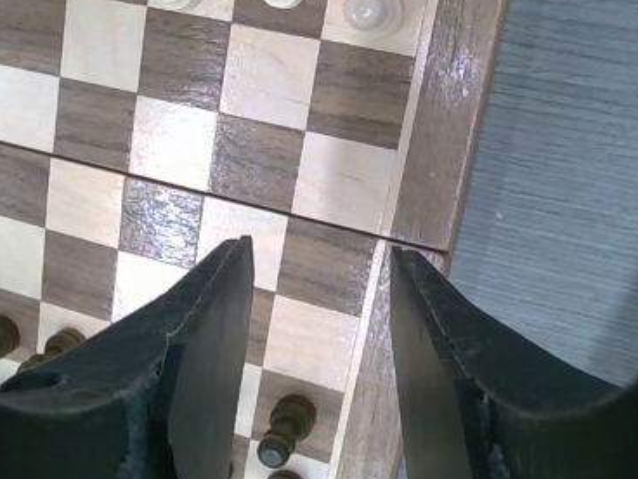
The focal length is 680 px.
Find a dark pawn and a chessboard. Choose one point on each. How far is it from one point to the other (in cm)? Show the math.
Dark pawn: pixel (295, 415), depth ≈ 23.5 cm
Chessboard: pixel (82, 134), depth ≈ 24.1 cm
Gap in the image plane ≈ 12.4 cm
Depth gap = 24.1 − 23.5 = 0.6 cm
Straight-line distance = √(gap in the image plane² + depth gap²) = √(12.4² + 0.6²) = 12.4 cm
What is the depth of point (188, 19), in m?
0.224
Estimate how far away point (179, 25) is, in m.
0.225
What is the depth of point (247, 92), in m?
0.224
